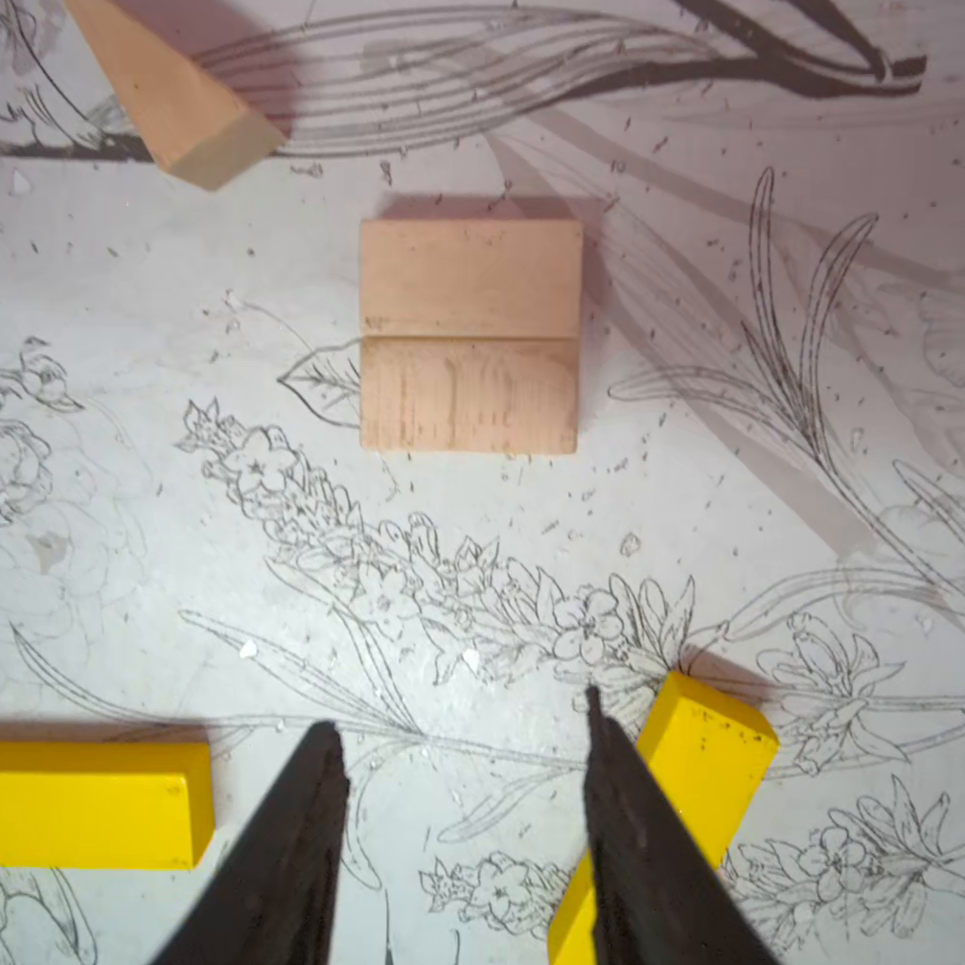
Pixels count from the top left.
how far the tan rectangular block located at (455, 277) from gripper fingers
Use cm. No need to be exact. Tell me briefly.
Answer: About 11 cm.
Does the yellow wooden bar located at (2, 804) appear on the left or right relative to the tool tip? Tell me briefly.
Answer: Confirmed: left.
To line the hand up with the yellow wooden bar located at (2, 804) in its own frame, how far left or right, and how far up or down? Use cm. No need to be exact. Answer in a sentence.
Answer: Move the gripper 14 cm left and 10 cm down.
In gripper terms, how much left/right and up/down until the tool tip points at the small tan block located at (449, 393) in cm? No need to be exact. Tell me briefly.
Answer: About 1 cm left and 1 cm up.
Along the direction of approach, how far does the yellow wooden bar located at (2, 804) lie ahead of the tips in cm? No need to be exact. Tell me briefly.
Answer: Still 6 cm.
